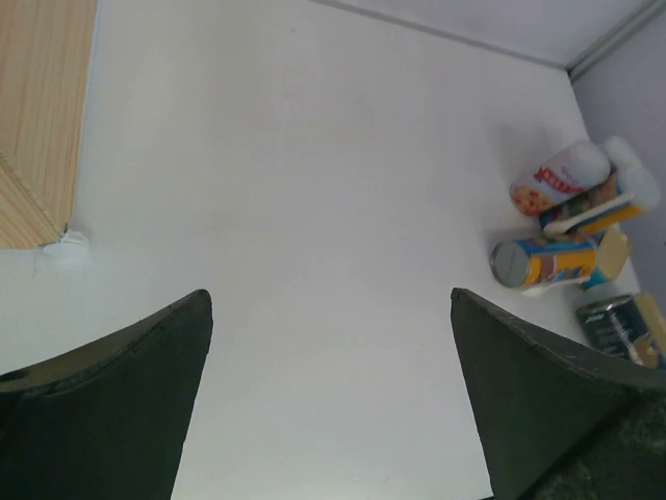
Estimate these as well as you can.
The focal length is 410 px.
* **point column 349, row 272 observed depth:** 48.8cm
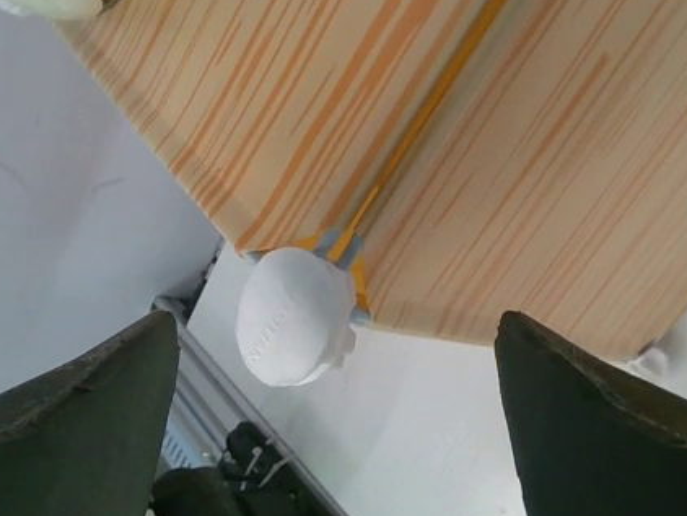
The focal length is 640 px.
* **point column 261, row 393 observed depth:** 62.3cm
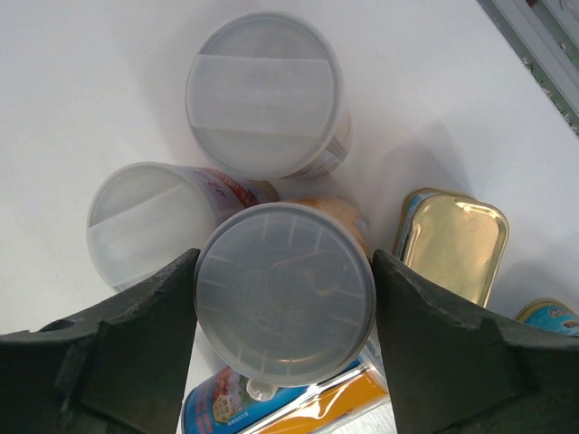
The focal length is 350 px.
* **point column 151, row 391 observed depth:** 9.0cm
